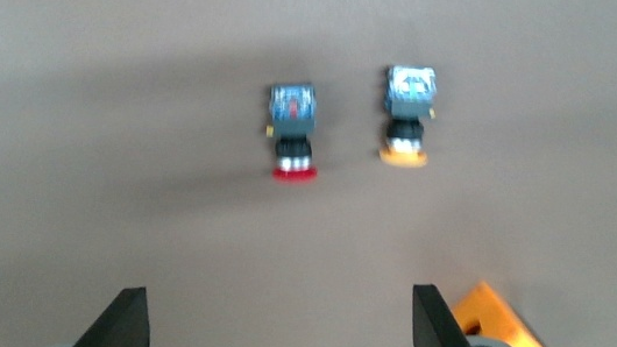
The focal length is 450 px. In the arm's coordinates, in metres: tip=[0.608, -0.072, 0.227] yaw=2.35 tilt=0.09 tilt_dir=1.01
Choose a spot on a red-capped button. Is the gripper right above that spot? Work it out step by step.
Red-capped button: at (293, 130)
Where the gripper would land: (288, 153)
Error right in the picture ≈ 0.005 m
Error up in the picture ≈ 0.019 m
Picture right, in the arm's axes = (cos(yaw), sin(yaw)) = (cos(2.35), sin(2.35)) = (-0.703, 0.711)
Picture up, in the arm's axes = (-sin(yaw), cos(yaw)) = (-0.711, -0.703)
Move = error right · picture right + error up · picture up = 0.005 · (-0.703, 0.711) + 0.019 · (-0.711, -0.703) = (-0.017, -0.010) m
New position = tip + move = (0.608, -0.072) + (-0.017, -0.010) = (0.591, -0.082) m
Length of the move = √((-0.017)² + (-0.010)²) = 0.01972 m
Lined up (within 0.02 m)? 0.01972 < 0.02, so yes
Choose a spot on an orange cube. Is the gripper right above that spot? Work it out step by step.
Orange cube: at (502, 326)
Where the gripper would land: (288, 153)
Error right in the picture ≈ 0.173 m
Error up in the picture ≈ -0.144 m
Picture right, in the arm's axes = (cos(yaw), sin(yaw)) = (cos(2.35), sin(2.35)) = (-0.703, 0.711)
Picture up, in the arm's axes = (-sin(yaw), cos(yaw)) = (-0.711, -0.703)
Move = error right · picture right + error up · picture up = 0.173 · (-0.703, 0.711) + (-0.144) · (-0.711, -0.703) = (-0.019, 0.224) m
New position = tip + move = (0.608, -0.072) + (-0.019, 0.224) = (0.589, 0.152) m
Length of the move = √((-0.019)² + 0.224²) = 0.225 m
Lined up (within 0.02 m)? 0.225 ≥ 0.02, so no
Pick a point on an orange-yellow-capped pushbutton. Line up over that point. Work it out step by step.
Orange-yellow-capped pushbutton: at (410, 115)
Where the gripper would land: (288, 153)
Error right in the picture ≈ 0.096 m
Error up in the picture ≈ 0.030 m
Picture right, in the arm's axes = (cos(yaw), sin(yaw)) = (cos(2.35), sin(2.35)) = (-0.703, 0.711)
Picture up, in the arm's axes = (-sin(yaw), cos(yaw)) = (-0.711, -0.703)
Move = error right · picture right + error up · picture up = 0.096 · (-0.703, 0.711) + 0.030 · (-0.711, -0.703) = (-0.089, 0.047) m
New position = tip + move = (0.608, -0.072) + (-0.089, 0.047) = (0.519, -0.025) m
Length of the move = √((-0.089)² + 0.047²) = 0.101 m
Lined up before the move (within 0.02 m)? 0.101 ≥ 0.02, so no
